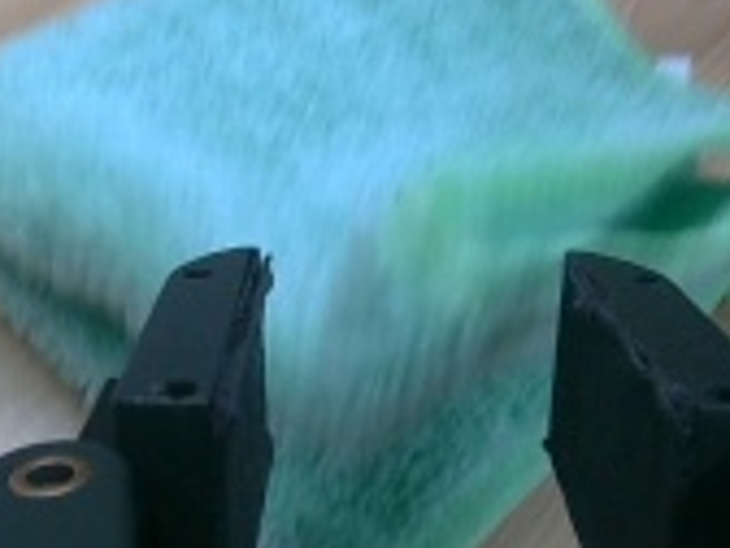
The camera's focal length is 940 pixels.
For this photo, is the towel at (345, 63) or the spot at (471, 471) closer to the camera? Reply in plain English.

Looking at the towel at (345, 63) and the spot at (471, 471), the camera sits closer to the spot at (471, 471).

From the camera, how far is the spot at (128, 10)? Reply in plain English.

Relative to the camera, the spot at (128, 10) sits at a depth of 185 mm.

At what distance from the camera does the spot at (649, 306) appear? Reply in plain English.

Along the camera's viewing axis, the spot at (649, 306) is 86 mm out.

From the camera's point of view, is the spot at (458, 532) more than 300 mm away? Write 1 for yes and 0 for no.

0

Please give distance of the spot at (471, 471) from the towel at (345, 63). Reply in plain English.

The direct distance between the spot at (471, 471) and the towel at (345, 63) works out to 89 mm.

